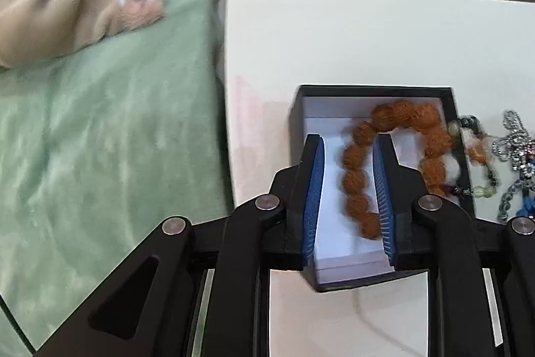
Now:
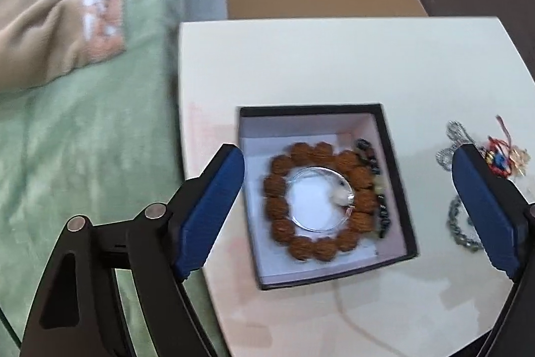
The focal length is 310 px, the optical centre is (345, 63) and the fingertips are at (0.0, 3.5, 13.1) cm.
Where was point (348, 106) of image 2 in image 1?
[417, 88]
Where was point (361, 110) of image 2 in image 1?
[431, 94]
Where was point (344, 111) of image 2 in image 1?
[413, 94]
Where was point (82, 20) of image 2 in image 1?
out of view
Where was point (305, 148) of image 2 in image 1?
[372, 133]
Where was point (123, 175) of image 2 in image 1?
[158, 154]
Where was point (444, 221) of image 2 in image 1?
[496, 215]
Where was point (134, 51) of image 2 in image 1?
[174, 18]
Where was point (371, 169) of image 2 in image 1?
[440, 158]
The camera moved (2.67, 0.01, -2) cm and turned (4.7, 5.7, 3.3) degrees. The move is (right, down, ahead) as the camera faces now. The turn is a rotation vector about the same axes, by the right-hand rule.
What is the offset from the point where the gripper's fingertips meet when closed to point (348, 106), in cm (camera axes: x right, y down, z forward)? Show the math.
In image 1: (417, 88)
Lens distortion: small
Without the rotation = (417, 88) rotated by (-4.7, -5.7, -3.3) degrees = (388, 110)
Shift in x = 388 - 348 = 40 px
Pixels from centre = 388 - 345 = 43 px
Depth = (focal length * move right - pixels from centre * move ahead) / shift = (310 * 2.67 - 43 * (-2)) / 40 = (827.7 - (-86)) / 40 = 913.7 / 40 = 22.8 cm
Right of the camera = (x - centre x) * depth / focal length = (348 - 345) * 22.8 / 310 = 0.2 cm
Down from the camera = (y - centre y) * depth / focal length = (106 - 63) * 22.8 / 310 = 3.2 cm
From the fingertips = (right, down, depth) - fingertips = (0.2, 3.2, 22.8) - (0.0, 3.5, 13.1) = (0.2, -0.3, 9.7) cm
Is that point where the fingertips would close? no
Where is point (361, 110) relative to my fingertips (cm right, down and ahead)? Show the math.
In image 1: (431, 94)
Lens distortion: small
Without the rotation = (431, 94) rotated by (-4.7, -5.7, -3.3) degrees = (402, 115)
Shift in x = 402 - 361 = 41 px
Pixels from centre = 402 - 345 = 57 px
Depth = (focal length * move right - pixels from centre * move ahead) / shift = (310 * 2.67 - 57 * (-2)) / 41 = (827.7 - (-114)) / 41 = 941.7 / 41 = 23.0 cm
Right of the camera = (x - centre x) * depth / focal length = (361 - 345) * 23.0 / 310 = 1.2 cm
Down from the camera = (y - centre y) * depth / focal length = (110 - 63) * 23.0 / 310 = 3.5 cm
From the fingertips = (right, down, depth) - fingertips = (1.2, 3.5, 23.0) - (0.0, 3.5, 13.1) = (1.2, 0.0, 9.9) cm
Is that point where the fingertips would close? no
